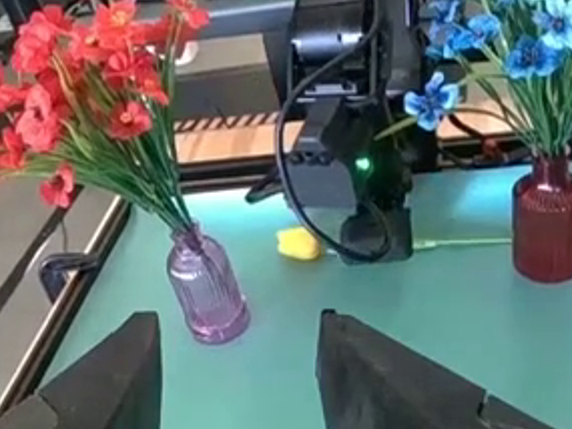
1. Along the viewing direction, how far away is the red vase located at (548, 221)? Give it in inches.
23.1 in
2. how far pixel (11, 193) from the red vase located at (548, 221)
Give it in inches.
102.0 in
3. Guess how far pixel (360, 111) is from the lens. Give it in inches.
20.9 in
4. What distance is pixel (11, 193) from the camera at? Give it in inches.
107.9 in
5. Compute the depth of pixel (53, 217) in camera coordinates. Give it in inches.
98.6 in
